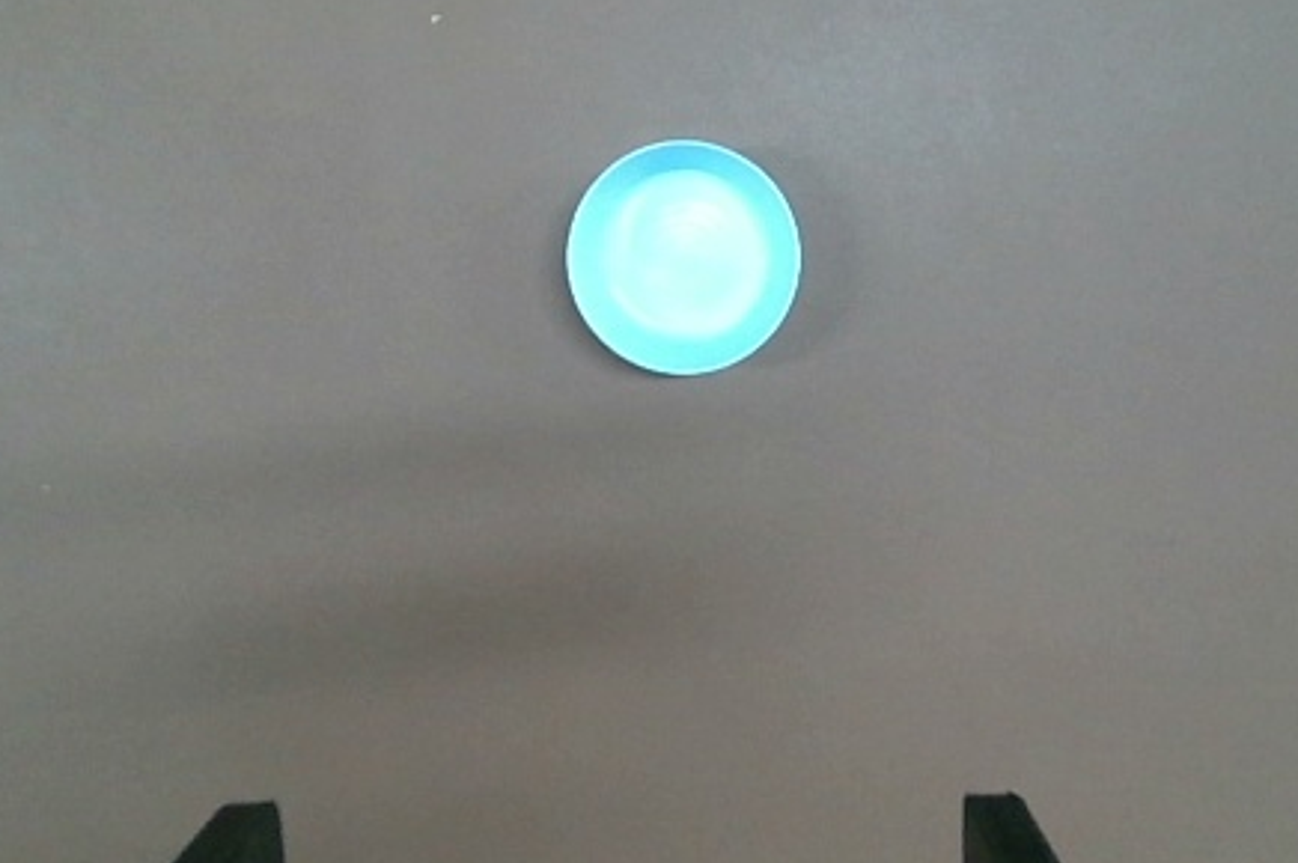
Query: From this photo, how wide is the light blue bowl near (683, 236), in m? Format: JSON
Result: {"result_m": 0.122}
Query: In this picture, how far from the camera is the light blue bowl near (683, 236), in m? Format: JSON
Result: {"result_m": 0.620}
